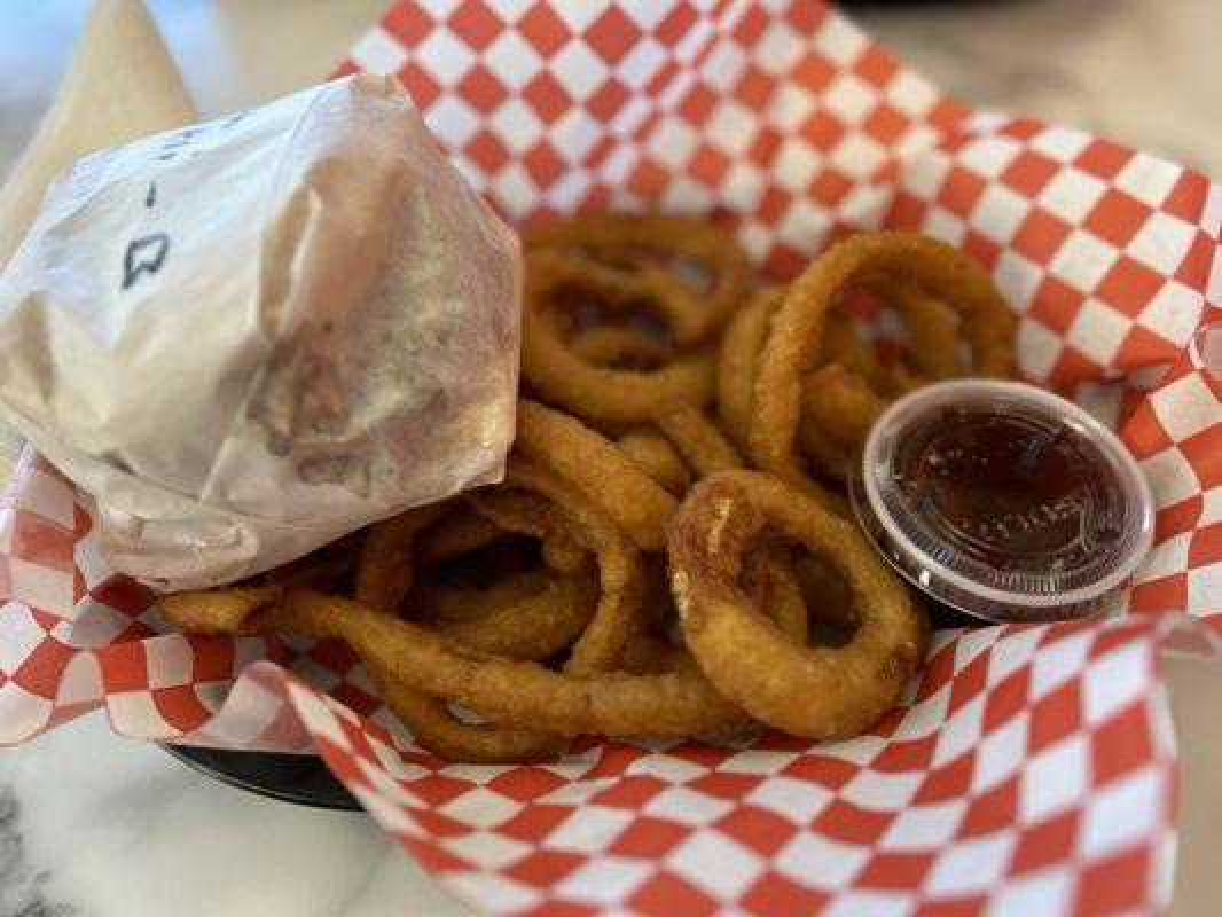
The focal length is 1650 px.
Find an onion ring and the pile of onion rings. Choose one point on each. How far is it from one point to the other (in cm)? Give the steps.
Onion ring: at (484, 672), depth ~ 33.6 cm
Pile of onion rings: at (652, 505), depth ~ 35.1 cm
Difference across the image ~ 4.8 cm
Depth difference = 35.1 - 33.6 = 1.5 cm
Distance = sqrt(difference across the image**2 + depth difference**2) = sqrt(4.8**2 + 1.5**2) = 5.0 cm
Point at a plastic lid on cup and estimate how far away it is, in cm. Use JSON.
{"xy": [1003, 500], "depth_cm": 36.4}
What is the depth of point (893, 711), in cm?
33.8
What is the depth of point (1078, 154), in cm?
40.5
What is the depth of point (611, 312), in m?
0.45
